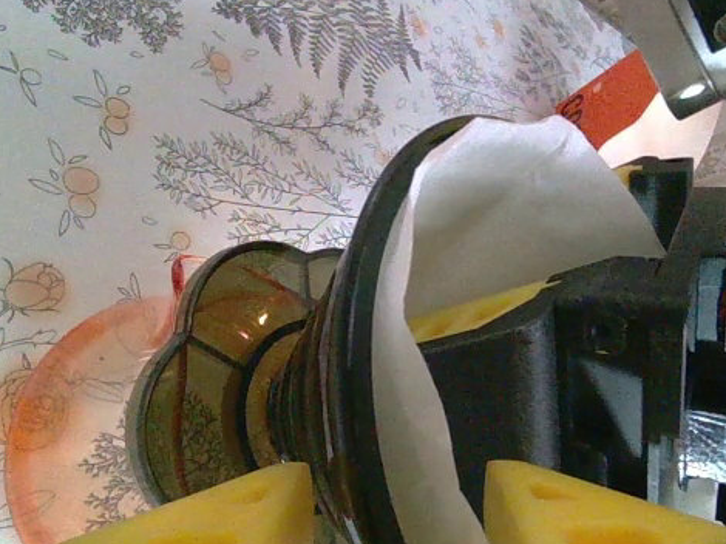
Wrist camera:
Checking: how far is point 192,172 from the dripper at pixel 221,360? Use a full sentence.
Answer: A straight line from point 192,172 to the dripper at pixel 221,360 would be 13.6 centimeters long.
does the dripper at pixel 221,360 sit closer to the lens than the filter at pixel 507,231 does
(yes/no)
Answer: No.
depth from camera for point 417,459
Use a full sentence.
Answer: The image puts point 417,459 at a depth of 8.3 centimeters.
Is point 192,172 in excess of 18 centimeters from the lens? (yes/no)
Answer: Yes.
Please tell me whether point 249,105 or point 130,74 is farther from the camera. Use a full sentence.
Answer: Measured from the camera, the farther of point 249,105 and point 130,74 is point 249,105.
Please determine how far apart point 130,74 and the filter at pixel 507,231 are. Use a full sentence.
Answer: The filter at pixel 507,231 lies at a distance from point 130,74 of about 19.3 centimeters.
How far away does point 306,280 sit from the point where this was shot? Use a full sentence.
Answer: The range from the camera to point 306,280 is 16.9 centimeters.
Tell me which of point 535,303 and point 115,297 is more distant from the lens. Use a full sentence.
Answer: Checking point 535,303 against point 115,297, the farther from the camera turns out to be point 115,297.
